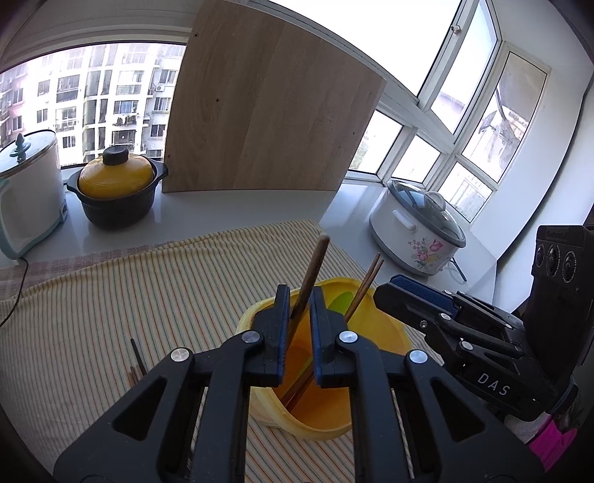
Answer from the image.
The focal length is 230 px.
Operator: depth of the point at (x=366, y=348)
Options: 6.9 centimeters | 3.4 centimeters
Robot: 6.9 centimeters
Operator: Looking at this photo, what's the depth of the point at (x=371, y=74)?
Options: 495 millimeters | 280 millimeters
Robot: 495 millimeters
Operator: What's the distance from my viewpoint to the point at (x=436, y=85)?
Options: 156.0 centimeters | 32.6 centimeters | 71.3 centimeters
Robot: 71.3 centimeters
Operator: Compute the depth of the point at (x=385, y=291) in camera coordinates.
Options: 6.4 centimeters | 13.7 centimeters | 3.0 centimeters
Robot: 13.7 centimeters
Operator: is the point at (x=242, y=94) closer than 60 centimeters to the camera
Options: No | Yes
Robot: Yes
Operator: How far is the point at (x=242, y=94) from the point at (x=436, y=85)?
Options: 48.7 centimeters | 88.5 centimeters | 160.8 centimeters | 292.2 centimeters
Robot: 88.5 centimeters
